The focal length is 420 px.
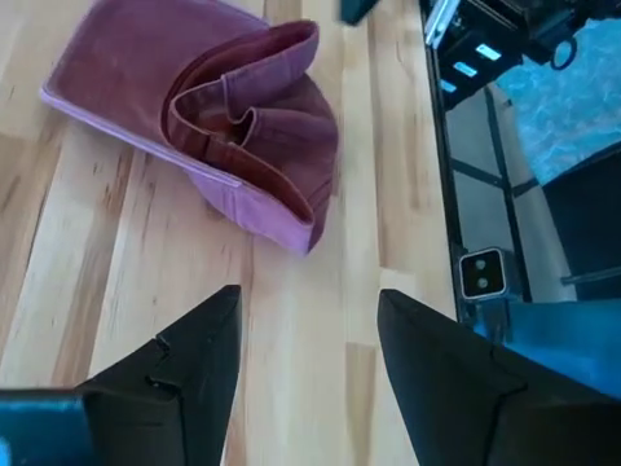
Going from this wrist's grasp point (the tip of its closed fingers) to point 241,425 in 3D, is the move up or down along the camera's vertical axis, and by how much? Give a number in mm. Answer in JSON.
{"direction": "down", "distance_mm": 105}

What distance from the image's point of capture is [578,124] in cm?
224.4

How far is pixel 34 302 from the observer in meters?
0.228

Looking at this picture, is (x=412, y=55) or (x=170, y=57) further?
(x=412, y=55)

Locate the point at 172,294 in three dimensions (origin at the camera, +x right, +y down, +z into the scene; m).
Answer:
(-0.092, 0.041, 0.273)

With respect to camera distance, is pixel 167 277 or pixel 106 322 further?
pixel 167 277

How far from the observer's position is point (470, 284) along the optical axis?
16.15 inches

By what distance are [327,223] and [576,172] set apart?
2348mm

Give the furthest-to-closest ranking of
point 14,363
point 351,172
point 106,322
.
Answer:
point 351,172 → point 106,322 → point 14,363

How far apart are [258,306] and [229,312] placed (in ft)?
0.729

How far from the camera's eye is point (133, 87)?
0.982ft

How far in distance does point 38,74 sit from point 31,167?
0.072 m

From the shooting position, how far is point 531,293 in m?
2.120

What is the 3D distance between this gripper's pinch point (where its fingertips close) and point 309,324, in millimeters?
220

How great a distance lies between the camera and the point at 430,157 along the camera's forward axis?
19.08 inches

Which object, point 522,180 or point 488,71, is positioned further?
point 522,180

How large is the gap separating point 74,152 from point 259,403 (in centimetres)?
21.0

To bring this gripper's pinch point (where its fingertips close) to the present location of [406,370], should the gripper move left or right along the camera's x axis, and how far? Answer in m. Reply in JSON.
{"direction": "right", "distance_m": 0.018}

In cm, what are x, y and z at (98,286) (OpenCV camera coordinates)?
(-13.1, 3.3, 25.0)

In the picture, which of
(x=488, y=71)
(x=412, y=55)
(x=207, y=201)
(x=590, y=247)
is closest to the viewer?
(x=207, y=201)

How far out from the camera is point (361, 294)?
0.361 meters

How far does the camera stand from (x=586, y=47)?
7.415 feet

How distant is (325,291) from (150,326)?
14.0 centimetres

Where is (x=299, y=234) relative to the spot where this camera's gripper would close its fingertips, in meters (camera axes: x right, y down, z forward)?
(-0.011, -0.019, 0.176)

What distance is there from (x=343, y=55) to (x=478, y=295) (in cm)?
28.8

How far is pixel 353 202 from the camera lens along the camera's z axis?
1.294 ft

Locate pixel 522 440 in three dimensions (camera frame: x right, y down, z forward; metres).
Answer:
(0.029, 0.028, 0.058)
